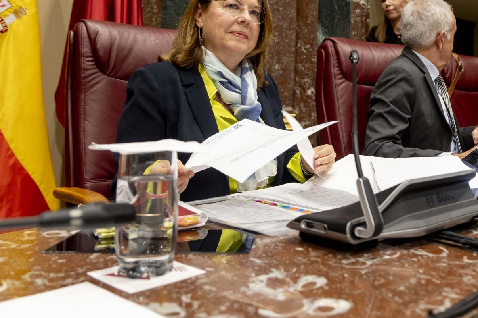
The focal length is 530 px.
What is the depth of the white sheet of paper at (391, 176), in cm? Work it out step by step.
Opposite edges: (323, 175), (477, 177)
True span ~ 32.9 cm
Span in the image = sqrt((477 - 323)**2 + (177 - 175)**2) = 154 px
Distance = focal length * true span / span in the image = 530 * 32.9 / 154 = 113.2 cm
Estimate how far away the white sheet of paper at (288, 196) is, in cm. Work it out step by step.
Opposite edges: (231, 195), (358, 199)
True span ~ 23.1 cm
Span in the image = sqrt((358 - 231)**2 + (199 - 195)**2) = 127 px
Distance = focal length * true span / span in the image = 530 * 23.1 / 127 = 96.4 cm
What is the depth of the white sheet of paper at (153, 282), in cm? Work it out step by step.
Opposite edges: (100, 280), (205, 271)
True span ~ 10.8 cm
Span in the image = sqrt((205 - 100)**2 + (280 - 271)**2) = 105 px
Distance = focal length * true span / span in the image = 530 * 10.8 / 105 = 54.5 cm
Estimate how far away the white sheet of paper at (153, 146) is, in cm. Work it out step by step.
Opposite edges: (89, 148), (202, 145)
True span ~ 11.8 cm
Span in the image = sqrt((202 - 89)**2 + (148 - 145)**2) = 113 px
Distance = focal length * true span / span in the image = 530 * 11.8 / 113 = 55.3 cm
